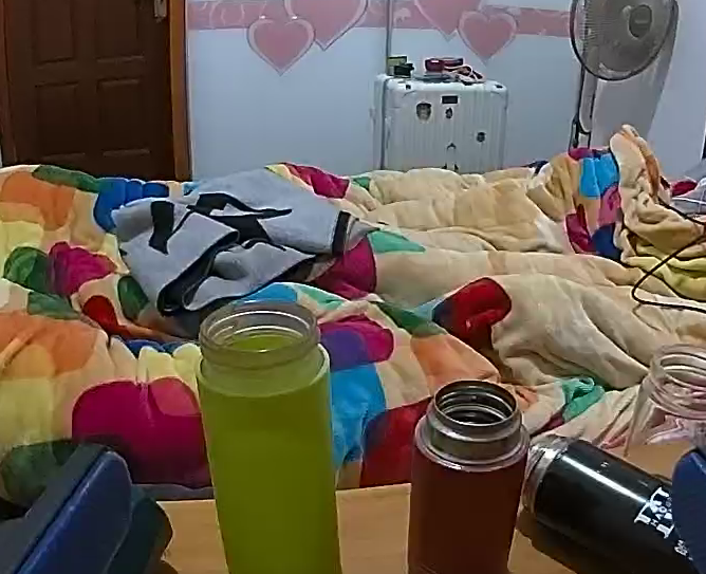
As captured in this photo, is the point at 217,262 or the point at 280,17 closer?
the point at 217,262

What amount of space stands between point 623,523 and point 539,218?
833 mm

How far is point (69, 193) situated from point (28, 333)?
0.534 meters

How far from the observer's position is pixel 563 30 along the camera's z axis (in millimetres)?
2220

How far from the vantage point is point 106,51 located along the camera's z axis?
2540 mm

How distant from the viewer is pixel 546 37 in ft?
7.308

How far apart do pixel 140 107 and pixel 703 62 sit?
2.226m

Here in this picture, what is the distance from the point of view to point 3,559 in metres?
0.081

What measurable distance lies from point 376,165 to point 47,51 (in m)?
1.589

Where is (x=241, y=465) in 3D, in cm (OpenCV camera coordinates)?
(-5.2, 8.1, 28.7)

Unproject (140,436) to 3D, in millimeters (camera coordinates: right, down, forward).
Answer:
(-201, 139, 577)

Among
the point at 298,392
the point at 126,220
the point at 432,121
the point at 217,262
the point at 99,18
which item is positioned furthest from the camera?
the point at 99,18

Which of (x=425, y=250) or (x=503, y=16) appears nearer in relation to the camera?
(x=425, y=250)

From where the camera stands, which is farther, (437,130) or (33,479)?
(437,130)

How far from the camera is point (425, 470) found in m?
0.320

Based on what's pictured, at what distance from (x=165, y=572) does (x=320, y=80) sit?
2032 millimetres

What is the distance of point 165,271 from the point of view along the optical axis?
841 millimetres

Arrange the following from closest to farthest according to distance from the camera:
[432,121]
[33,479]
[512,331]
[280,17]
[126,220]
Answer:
[33,479]
[512,331]
[126,220]
[432,121]
[280,17]

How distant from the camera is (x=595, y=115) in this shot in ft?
7.667

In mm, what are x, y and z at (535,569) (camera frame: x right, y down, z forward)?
(112, 179, 371)

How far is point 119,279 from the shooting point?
3.051ft

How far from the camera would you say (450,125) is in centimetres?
186.6

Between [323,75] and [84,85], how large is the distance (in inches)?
45.71
